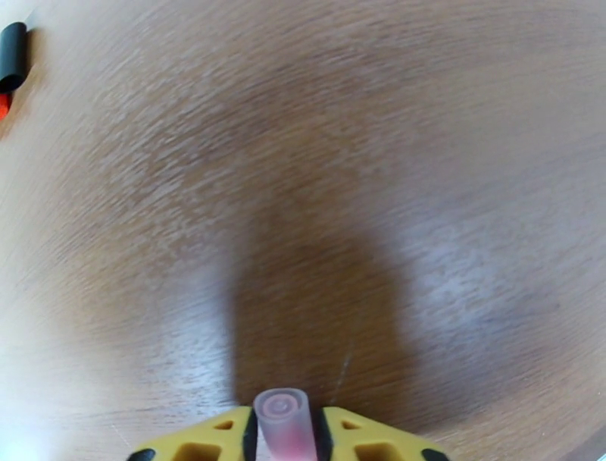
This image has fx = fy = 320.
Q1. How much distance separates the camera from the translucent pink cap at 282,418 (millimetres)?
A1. 80 millimetres

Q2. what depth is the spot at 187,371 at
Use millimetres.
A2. 94 millimetres

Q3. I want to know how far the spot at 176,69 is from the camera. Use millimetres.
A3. 68 millimetres

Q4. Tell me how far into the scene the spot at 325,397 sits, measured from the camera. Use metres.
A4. 0.089 metres

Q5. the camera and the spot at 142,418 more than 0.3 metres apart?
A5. no

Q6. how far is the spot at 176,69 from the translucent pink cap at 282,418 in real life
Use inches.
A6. 3.8 inches

